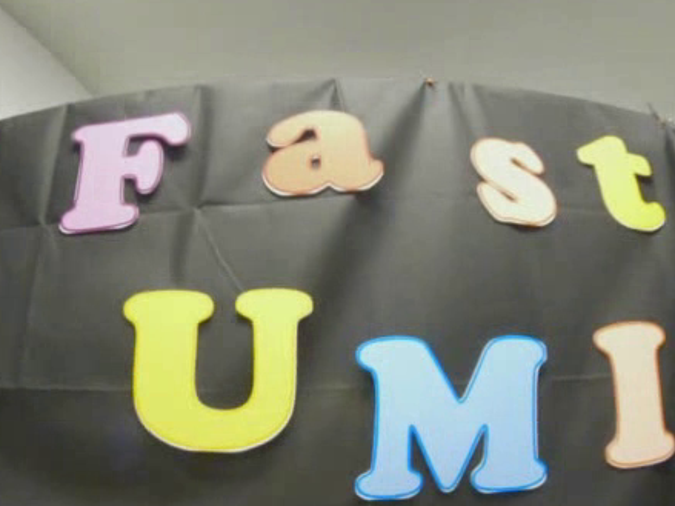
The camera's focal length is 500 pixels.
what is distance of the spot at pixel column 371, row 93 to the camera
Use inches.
About 45.6 inches
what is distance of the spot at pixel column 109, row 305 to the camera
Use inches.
About 35.1 inches
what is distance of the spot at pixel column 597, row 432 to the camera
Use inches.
About 30.8 inches
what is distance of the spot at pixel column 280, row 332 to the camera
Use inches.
About 34.3 inches
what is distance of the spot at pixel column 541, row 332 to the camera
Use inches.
About 34.2 inches
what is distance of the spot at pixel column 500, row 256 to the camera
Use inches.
About 37.1 inches
